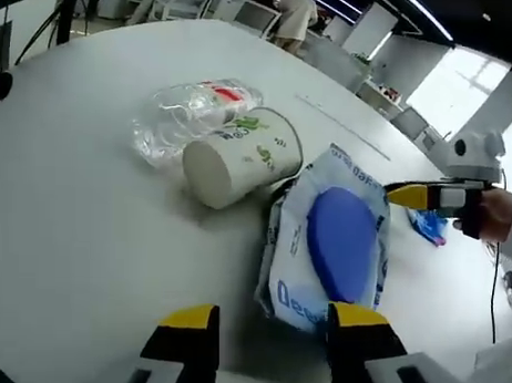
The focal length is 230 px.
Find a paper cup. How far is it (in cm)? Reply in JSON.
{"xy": [253, 153], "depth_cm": 16.0}
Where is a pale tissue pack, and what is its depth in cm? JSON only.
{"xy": [290, 293], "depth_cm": 11.3}
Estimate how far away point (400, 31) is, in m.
4.29
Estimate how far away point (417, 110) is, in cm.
338.9
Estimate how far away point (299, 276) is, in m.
0.13
